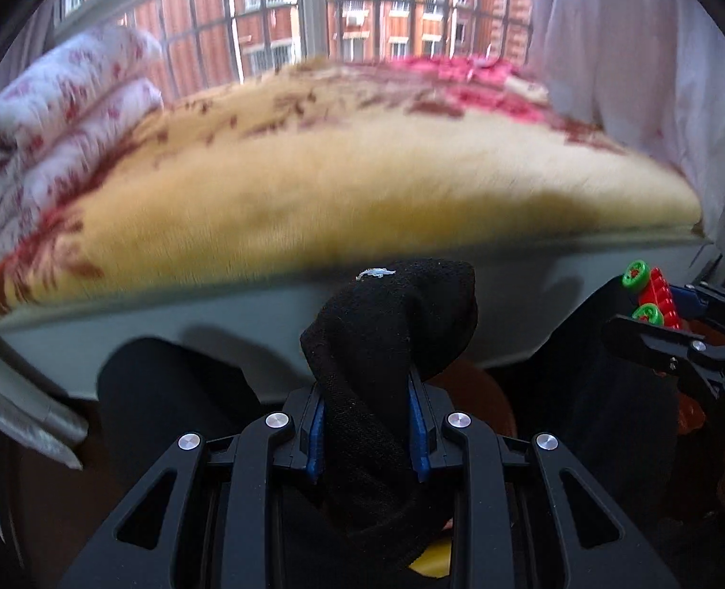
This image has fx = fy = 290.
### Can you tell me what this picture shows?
A gripper holds up a piece of black fabric in front of a window ledge covered with a yellow blanket, while another gripper at the right holds a small red toy with green wheels.

### I need to know which is nearer the camera, the black knitted sock at (x=392, y=348) or the surface at (x=414, y=187).
black knitted sock at (x=392, y=348)

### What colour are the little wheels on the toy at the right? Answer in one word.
Green

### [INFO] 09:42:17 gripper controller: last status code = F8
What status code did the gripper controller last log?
Status code F8

### Given the surface at (x=158, y=154) and the surface at (x=275, y=228), return the one closer to the camera.
surface at (x=275, y=228)

### In terms of distance from the camera, by what margin does the surface at (x=507, y=146) exceed the surface at (x=168, y=223) in millimetres? Number only.
55

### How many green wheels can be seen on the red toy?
Two green wheels can be seen.

